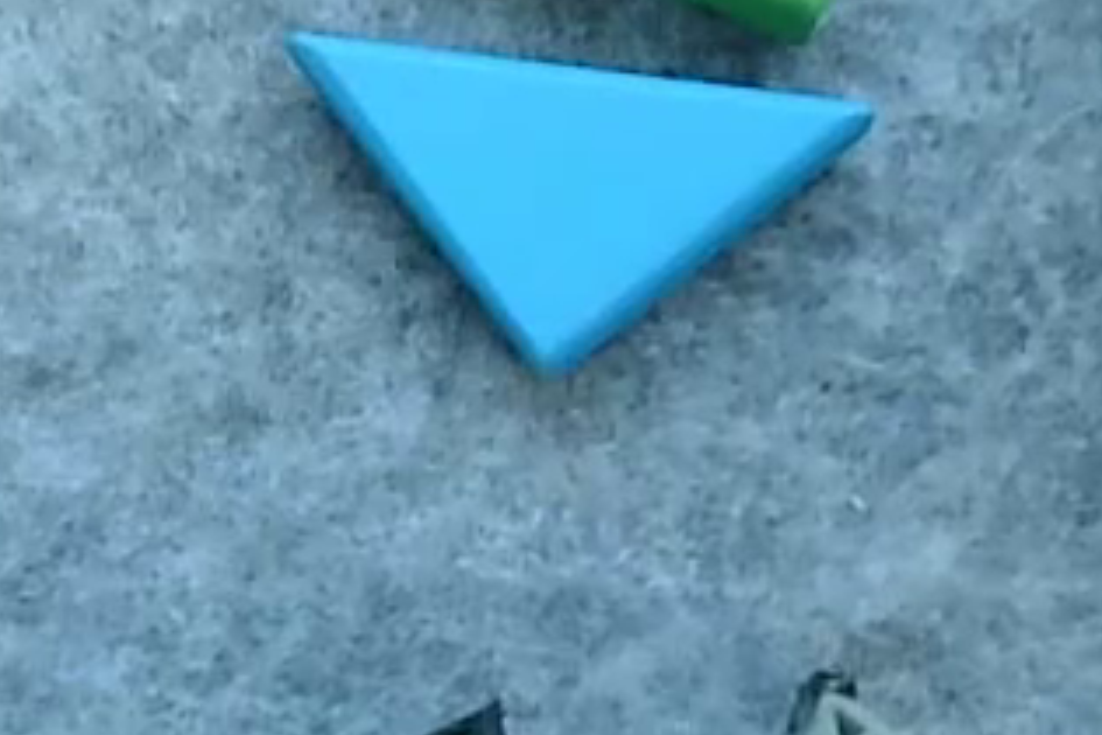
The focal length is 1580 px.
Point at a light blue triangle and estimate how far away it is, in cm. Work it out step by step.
Position in the image: (575, 183)
Edges: (545, 372), (582, 63)
Apparent size = √((582 − 545)² + (372 − 63)²) = 311 px
True size ≈ 2.4 cm
Distance = focal length × true size ÷ apparent size = 1580 × 2.4 ÷ 311 = 12.2 cm
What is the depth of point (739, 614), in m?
0.128
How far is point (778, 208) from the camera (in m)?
0.130
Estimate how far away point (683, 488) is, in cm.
12.8
